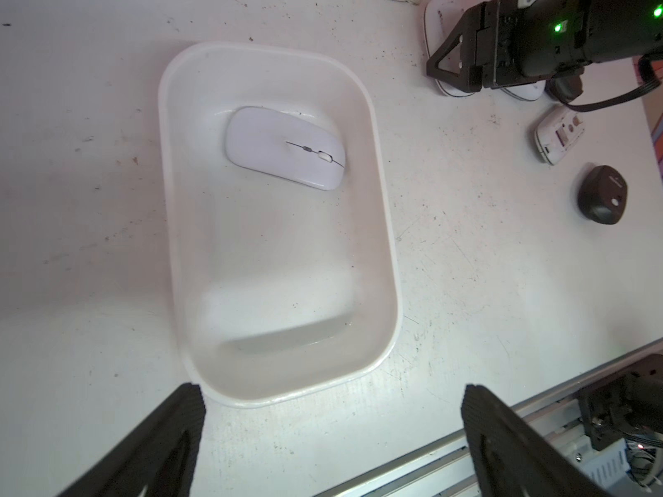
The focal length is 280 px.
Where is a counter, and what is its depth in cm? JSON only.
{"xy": [51, 215], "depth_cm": 21.0}
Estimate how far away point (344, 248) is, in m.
0.281
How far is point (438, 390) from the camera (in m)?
0.301
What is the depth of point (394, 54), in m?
0.337
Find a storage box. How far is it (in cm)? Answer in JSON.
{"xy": [384, 242], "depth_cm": 23.5}
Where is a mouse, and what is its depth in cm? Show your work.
Location: (283, 147)
Endpoints: (226, 129), (345, 163)
Span in the image = sqrt((345 - 226)**2 + (163 - 129)**2) = 124 px
Physical span ~ 11.1 cm
Depth = focal length * physical span / span in the image = 280 * 11.1 / 124 = 25.1 cm
